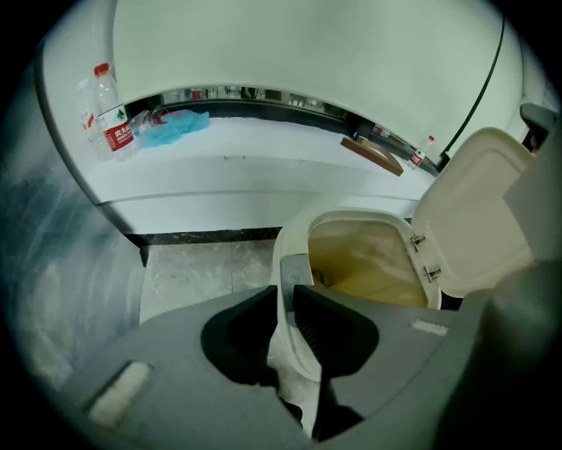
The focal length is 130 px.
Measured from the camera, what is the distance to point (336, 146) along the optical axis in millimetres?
376

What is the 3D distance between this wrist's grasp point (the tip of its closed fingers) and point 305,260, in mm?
30

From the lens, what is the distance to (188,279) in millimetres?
411

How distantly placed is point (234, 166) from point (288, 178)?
12.8 centimetres

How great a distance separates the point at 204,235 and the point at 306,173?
0.419 metres

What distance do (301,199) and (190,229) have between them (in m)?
0.380

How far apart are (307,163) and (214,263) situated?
47.2cm

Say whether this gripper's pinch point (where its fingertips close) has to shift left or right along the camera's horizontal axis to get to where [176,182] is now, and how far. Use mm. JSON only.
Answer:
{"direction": "left", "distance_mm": 247}

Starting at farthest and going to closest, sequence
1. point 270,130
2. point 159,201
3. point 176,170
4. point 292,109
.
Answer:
point 292,109 > point 270,130 > point 159,201 > point 176,170

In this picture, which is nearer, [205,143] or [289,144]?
[205,143]

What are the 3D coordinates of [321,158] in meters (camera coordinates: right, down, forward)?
(0.097, -0.158, 0.295)

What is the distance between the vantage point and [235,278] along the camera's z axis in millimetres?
461

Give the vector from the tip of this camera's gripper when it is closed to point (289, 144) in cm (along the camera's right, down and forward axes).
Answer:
(1.1, -25.4, 19.6)

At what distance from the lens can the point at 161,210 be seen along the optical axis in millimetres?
298

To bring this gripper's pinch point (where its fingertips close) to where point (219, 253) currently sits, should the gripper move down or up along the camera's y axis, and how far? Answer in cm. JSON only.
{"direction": "down", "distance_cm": 6.7}

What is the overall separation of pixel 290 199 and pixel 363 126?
451 millimetres

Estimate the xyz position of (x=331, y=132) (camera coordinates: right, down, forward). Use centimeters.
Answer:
(20.7, -38.1, 46.8)

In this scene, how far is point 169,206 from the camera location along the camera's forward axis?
29.7cm

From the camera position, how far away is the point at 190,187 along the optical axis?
0.882 feet

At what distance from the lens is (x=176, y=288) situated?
38.2cm

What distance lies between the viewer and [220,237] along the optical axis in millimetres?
498

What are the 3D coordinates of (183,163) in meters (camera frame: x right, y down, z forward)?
(-0.196, -0.122, 0.217)

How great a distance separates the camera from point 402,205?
535 millimetres

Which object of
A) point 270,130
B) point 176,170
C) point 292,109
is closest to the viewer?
point 176,170

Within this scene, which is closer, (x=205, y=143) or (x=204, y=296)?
(x=205, y=143)

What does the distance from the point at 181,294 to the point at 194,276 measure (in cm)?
8.4

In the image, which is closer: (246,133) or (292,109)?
(246,133)
